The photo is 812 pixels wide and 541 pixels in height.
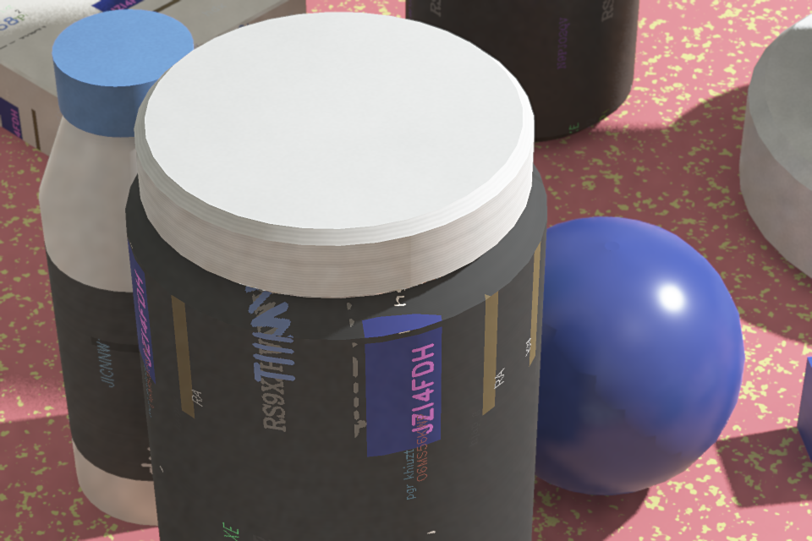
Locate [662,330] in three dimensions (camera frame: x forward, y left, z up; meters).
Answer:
(0.483, -0.058, -0.013)

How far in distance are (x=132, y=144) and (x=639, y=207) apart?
20.3cm

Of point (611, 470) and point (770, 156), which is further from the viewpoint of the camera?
point (770, 156)

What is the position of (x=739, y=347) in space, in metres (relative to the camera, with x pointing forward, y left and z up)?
(0.502, -0.078, -0.018)

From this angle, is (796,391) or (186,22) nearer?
(796,391)

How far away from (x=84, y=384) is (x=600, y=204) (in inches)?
7.23

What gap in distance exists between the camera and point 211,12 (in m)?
0.648

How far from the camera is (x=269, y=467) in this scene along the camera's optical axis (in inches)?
15.24

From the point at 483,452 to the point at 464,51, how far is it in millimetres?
75

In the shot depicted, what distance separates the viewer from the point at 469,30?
61.3cm

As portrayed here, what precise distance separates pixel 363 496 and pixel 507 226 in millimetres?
57

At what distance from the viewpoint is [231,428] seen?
0.385 meters

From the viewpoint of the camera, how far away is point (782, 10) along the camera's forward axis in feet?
2.286

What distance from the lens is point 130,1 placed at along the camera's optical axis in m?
0.653

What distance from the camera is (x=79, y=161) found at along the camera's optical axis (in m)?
0.460

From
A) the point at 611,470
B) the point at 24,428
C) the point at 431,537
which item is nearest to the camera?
the point at 431,537

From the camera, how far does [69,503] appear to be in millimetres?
523
